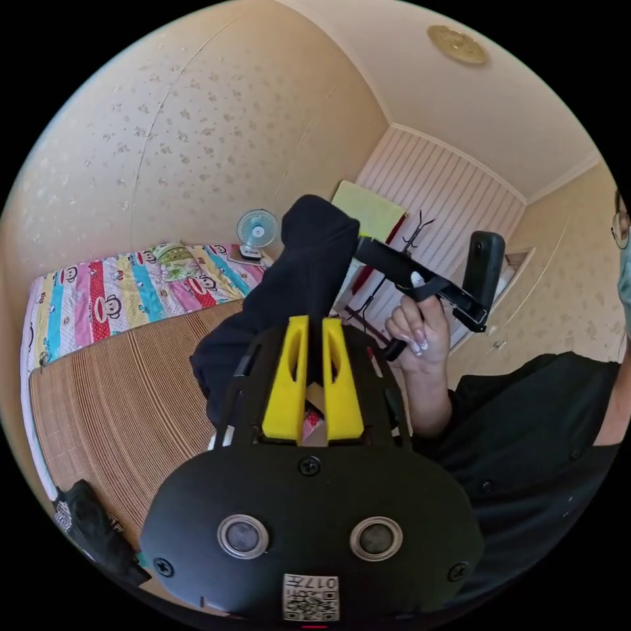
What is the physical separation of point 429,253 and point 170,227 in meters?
2.989

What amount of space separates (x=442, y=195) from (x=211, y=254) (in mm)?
2973

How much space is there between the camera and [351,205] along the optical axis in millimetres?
2343

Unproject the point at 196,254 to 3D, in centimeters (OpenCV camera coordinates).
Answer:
(-105.0, -57.8, 132.5)

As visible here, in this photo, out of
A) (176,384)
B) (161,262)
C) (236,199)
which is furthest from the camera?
(236,199)

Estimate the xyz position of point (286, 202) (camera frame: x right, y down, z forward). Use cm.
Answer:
(-37.8, -139.2, 188.6)

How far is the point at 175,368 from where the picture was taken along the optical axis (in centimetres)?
65.7

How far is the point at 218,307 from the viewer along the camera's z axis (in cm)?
106.3

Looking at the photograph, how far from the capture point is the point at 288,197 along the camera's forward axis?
1.856 metres

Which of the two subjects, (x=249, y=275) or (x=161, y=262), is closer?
(x=161, y=262)

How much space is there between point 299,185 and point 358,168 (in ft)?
3.991

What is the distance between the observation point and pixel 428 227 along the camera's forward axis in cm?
212.4

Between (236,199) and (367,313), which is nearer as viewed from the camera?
(236,199)

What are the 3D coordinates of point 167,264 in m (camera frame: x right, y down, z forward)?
(-1.103, -0.419, 1.043)

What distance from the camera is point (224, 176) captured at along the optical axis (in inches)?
45.57

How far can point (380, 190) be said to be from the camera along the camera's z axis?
2.263 m

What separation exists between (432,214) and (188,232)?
2920mm

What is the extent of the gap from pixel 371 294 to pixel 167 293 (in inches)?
98.54

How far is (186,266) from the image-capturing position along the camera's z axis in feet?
3.710

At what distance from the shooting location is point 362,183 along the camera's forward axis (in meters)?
2.351

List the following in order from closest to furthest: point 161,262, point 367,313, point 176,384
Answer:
point 176,384, point 161,262, point 367,313

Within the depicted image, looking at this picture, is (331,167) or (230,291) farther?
(331,167)

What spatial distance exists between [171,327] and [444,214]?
10.344ft
